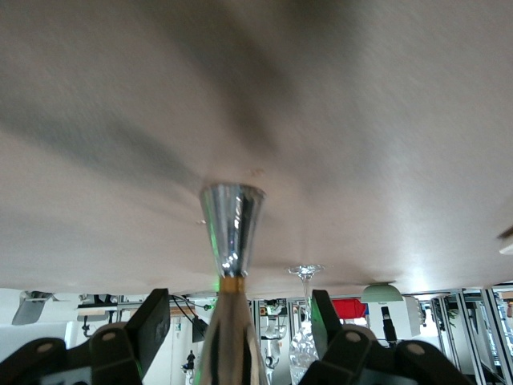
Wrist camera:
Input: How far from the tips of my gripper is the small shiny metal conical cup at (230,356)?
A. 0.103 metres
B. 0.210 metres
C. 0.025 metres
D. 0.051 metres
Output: C.
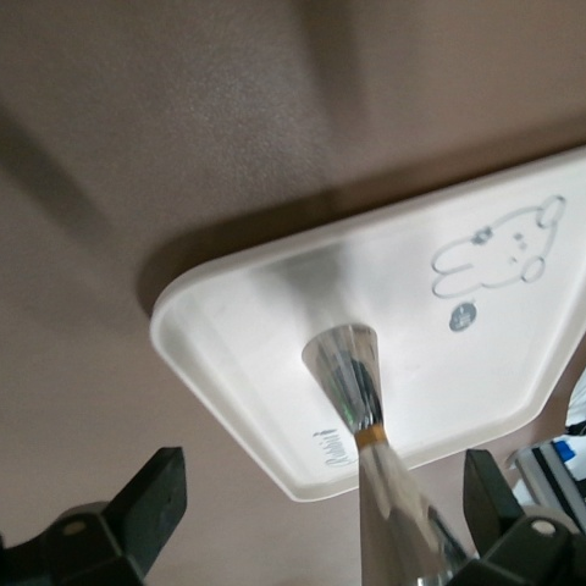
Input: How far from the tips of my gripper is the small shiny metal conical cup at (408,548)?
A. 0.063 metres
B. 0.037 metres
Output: B.
